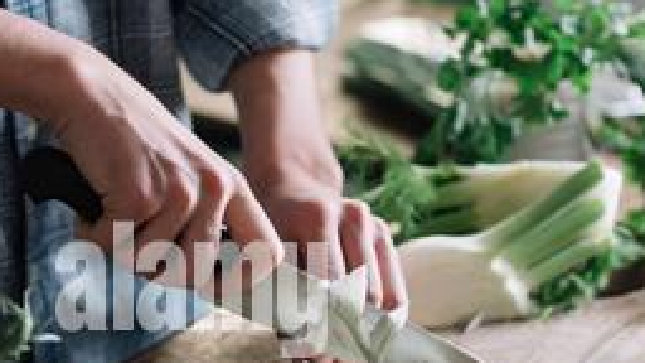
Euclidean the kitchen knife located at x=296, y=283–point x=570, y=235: 0.29 meters
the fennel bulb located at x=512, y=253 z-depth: 2.02 meters
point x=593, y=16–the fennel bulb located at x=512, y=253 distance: 0.22 meters
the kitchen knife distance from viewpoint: 1.81 meters
